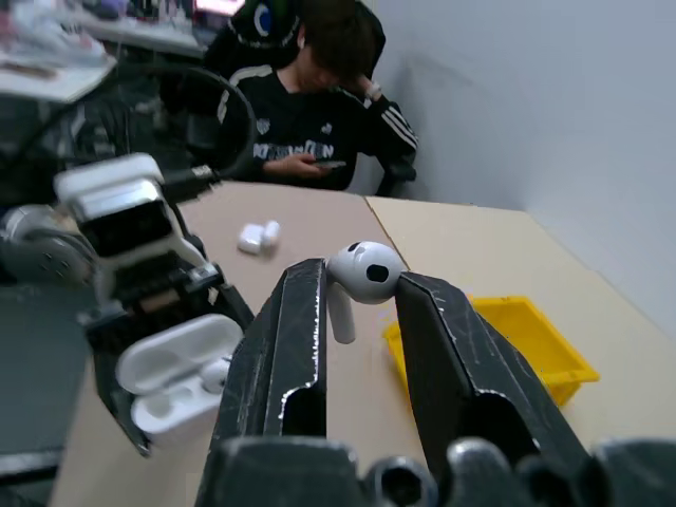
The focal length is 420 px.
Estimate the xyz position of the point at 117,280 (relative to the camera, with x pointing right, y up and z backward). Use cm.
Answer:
(-11.0, -1.5, -21.4)

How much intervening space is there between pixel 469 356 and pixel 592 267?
0.783m

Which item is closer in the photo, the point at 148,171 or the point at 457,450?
the point at 457,450

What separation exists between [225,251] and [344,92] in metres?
0.706

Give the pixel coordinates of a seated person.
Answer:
(311, 99)

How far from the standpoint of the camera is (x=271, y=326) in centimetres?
6.8

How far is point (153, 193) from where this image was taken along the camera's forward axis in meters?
0.198

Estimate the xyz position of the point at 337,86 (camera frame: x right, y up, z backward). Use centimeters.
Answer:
(1.1, 41.8, -105.7)

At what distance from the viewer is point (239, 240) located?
0.536 meters

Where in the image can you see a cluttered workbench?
[95,32]

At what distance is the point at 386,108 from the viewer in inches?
44.46

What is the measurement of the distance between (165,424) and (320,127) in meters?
0.994

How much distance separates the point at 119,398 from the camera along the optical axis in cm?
18.9

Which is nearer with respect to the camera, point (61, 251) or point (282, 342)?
point (282, 342)

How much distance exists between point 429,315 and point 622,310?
2.264ft

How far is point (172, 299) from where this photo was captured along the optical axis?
21.1 cm

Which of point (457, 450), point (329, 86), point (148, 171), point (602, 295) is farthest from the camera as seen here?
point (329, 86)

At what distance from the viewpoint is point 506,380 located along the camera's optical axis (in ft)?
0.200

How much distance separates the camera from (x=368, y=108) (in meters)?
1.120
